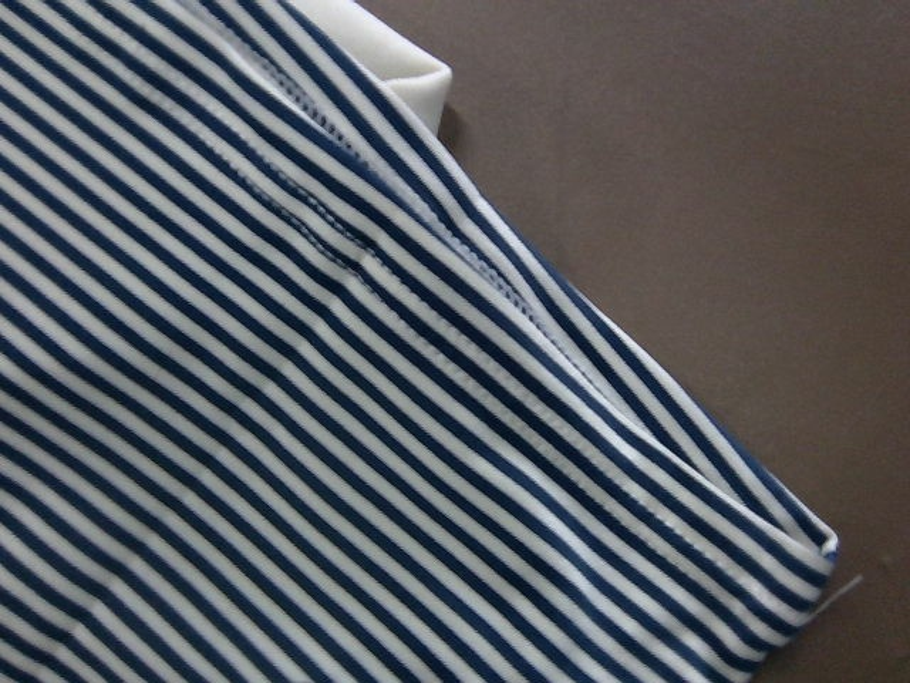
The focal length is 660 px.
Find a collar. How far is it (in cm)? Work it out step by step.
Position in the image: (386, 59)
Opposite edges: (364, 66), (396, 31)
Apparent size = sqrt((396 - 364)^2 + (66 - 31)^2) = 47 px
Actual size: about 1.2 cm
Distance from the camera = focal length * actual size / apparent size = 660 * 1.2 / 47 = 16.9 cm
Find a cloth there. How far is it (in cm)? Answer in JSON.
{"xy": [286, 429], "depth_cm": 15.2}
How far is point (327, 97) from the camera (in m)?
0.155
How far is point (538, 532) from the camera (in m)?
0.149
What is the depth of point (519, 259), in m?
0.154
